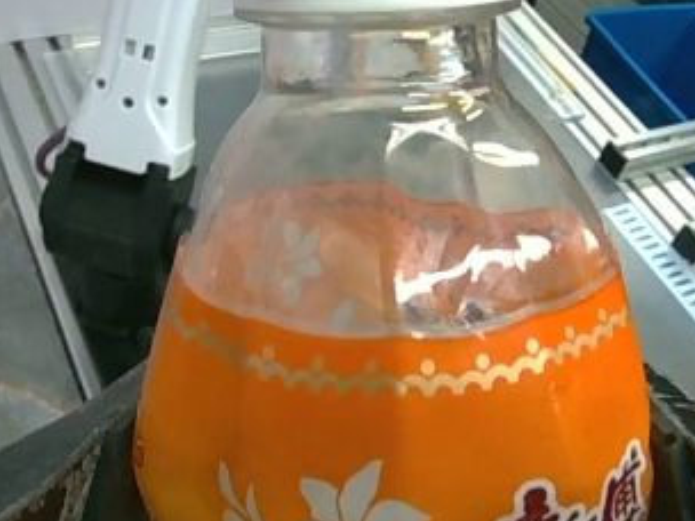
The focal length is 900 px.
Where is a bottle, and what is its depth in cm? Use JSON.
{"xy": [389, 435], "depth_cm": 7.9}
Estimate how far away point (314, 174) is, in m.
0.088
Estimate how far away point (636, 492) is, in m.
0.094
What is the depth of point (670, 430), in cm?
10.1
